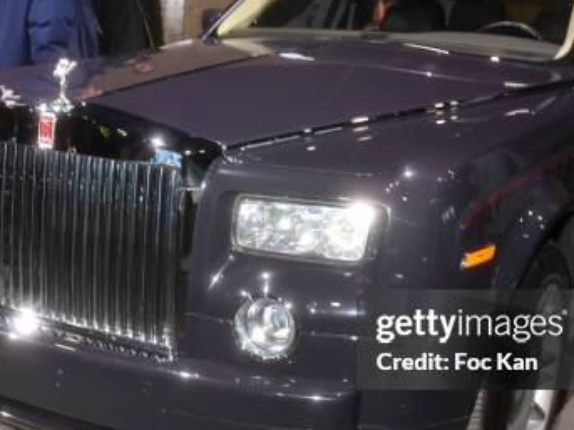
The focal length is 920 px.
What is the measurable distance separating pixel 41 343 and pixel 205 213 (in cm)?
55

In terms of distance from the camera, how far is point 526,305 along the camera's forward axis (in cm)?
230

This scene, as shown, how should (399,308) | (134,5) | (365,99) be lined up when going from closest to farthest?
(399,308), (365,99), (134,5)

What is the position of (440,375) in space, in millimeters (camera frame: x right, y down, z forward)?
(346, 361, 2066)

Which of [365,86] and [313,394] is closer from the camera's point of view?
[313,394]

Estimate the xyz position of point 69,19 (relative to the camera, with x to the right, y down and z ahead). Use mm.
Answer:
(-1040, -935, 4369)

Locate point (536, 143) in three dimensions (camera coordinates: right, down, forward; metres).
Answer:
(0.66, -0.19, 2.45)

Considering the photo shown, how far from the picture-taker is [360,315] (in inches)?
77.6

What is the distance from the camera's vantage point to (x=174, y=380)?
80.5 inches

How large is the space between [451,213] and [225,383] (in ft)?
2.03

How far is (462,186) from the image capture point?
205cm

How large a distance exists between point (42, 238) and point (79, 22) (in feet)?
8.02

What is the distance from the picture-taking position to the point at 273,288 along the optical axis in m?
2.00

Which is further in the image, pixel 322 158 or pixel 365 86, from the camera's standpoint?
pixel 365 86

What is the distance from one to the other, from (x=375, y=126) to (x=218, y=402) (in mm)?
786

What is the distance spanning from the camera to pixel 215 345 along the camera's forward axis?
6.75 ft

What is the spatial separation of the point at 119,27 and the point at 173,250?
15.9ft

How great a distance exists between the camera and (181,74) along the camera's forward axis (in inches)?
108

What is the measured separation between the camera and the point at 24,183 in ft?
7.45

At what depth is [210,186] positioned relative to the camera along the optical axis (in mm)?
2048

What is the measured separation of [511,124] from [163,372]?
1.12 m

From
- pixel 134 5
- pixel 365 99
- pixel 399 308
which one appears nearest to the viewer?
pixel 399 308

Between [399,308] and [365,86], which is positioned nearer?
[399,308]
